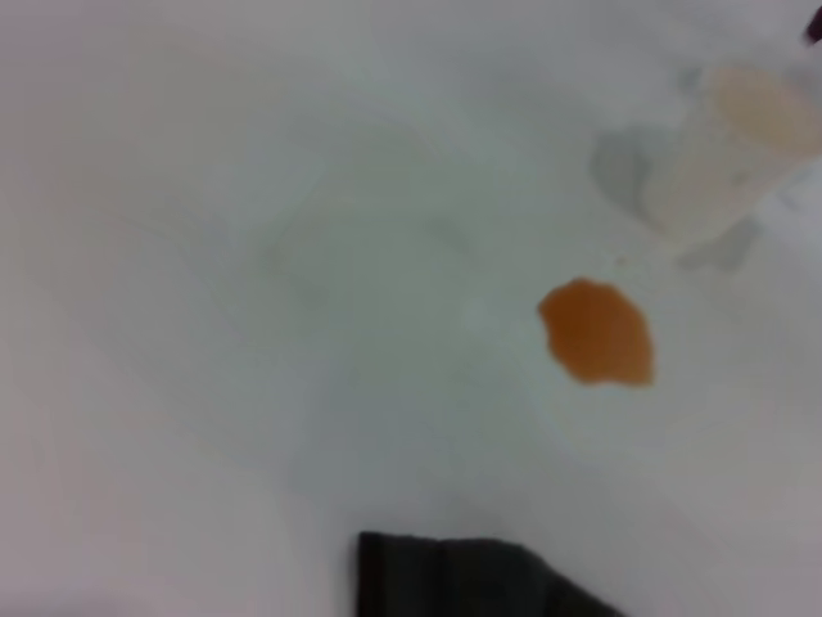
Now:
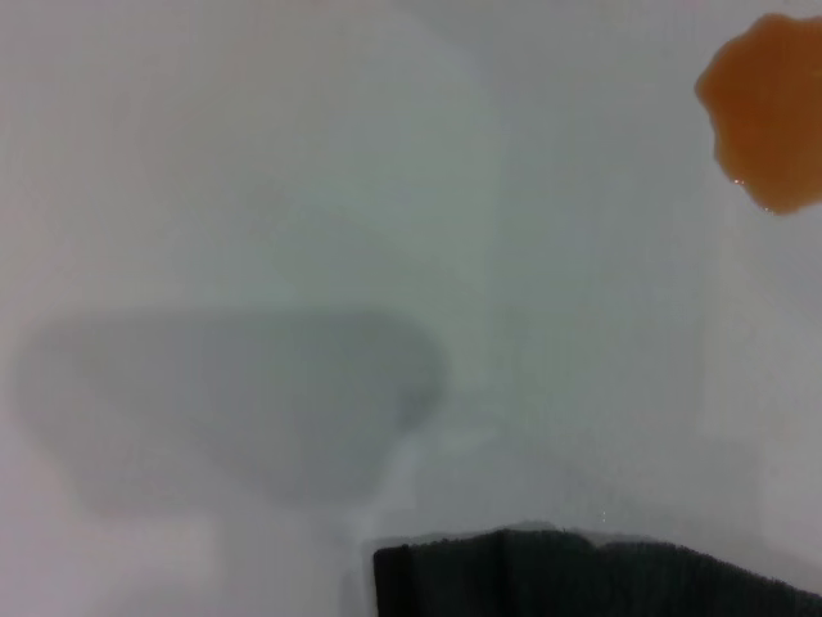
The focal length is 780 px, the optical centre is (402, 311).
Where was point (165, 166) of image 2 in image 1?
[214, 298]
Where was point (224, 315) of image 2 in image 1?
[240, 392]
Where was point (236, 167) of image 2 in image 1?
[259, 306]
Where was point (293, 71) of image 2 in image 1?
[300, 258]
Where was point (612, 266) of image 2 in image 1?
[484, 400]
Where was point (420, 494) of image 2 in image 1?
[356, 520]
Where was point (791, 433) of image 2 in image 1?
[587, 516]
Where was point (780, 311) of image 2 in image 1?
[582, 442]
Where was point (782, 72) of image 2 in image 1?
[587, 308]
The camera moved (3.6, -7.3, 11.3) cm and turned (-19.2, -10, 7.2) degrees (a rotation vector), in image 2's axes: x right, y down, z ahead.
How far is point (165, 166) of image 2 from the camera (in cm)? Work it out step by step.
Same point in image 1: (214, 298)
Lens distortion: small
Corrected for the turn = (214, 298) rotated by (19.2, 10, -7.2) degrees = (331, 46)
Disparity in x = 331 - 165 = 166 px
Pixels from centre = 331 - 402 = -71 px
Depth = (focal length * move right - pixels from centre * move ahead) / disparity = (780 * 3.6 - (-71) * 11.3) / 166 = (2808 - (-802.3)) / 166 = 3610.3 / 166 = 21.7 cm
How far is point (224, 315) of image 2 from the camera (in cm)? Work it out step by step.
Same point in image 1: (240, 392)
Lens distortion: small
Corrected for the turn = (240, 392) rotated by (19.2, 10, -7.2) degrees = (372, 139)
Disparity in y = 139 - 315 = -176 px
Pixels from centre = 139 - 311 = -172 px
Depth = (focal length * move down - pixels from centre * move ahead) / disparity = (780 * (-7.3) - (-172) * 11.3) / (-176) = (-5694 - (-1943.6)) / (-176) = -3750.4 / (-176) = 21.3 cm
